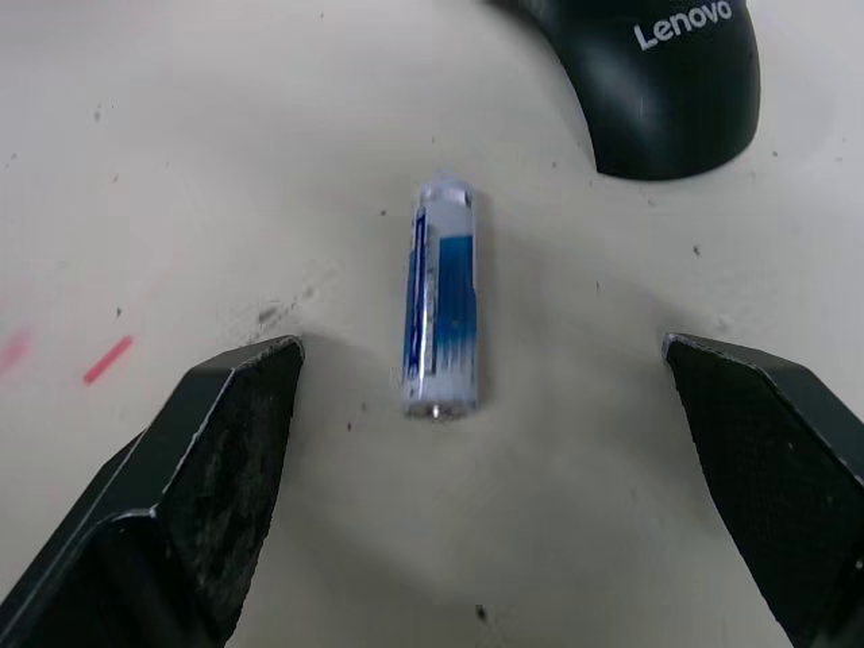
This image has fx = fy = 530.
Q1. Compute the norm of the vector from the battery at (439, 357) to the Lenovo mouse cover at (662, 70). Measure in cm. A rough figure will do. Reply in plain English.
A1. Straight-line distance, the battery at (439, 357) to the Lenovo mouse cover at (662, 70): 8 cm.

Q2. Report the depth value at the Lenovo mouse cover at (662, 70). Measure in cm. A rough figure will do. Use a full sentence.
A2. From where the picture was taken, the Lenovo mouse cover at (662, 70) is about 12 cm away.

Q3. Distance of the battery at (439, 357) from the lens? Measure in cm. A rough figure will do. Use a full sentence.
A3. In camera coordinates, the battery at (439, 357) has a depth of 10 cm.

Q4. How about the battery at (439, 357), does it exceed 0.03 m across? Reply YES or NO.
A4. NO

